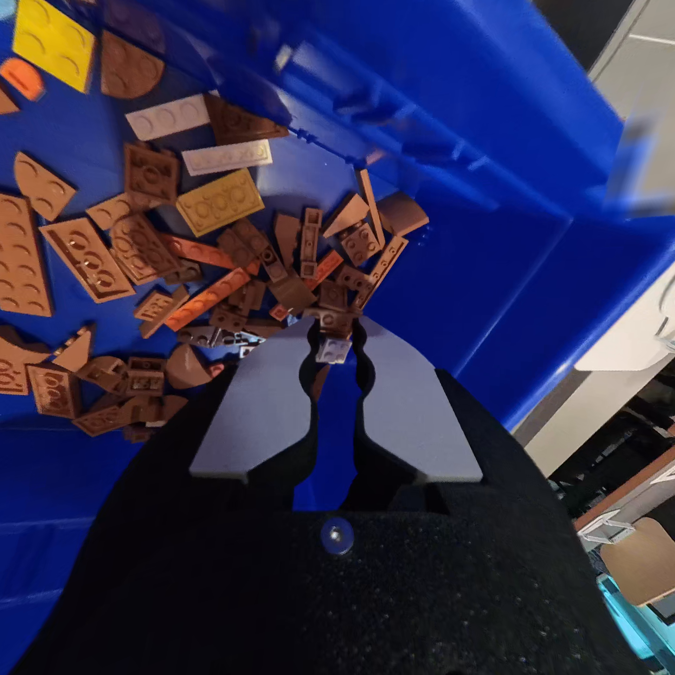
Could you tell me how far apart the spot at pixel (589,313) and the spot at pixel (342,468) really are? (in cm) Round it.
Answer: 14
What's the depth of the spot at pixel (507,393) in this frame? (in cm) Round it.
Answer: 10
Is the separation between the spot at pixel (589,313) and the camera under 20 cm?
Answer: yes
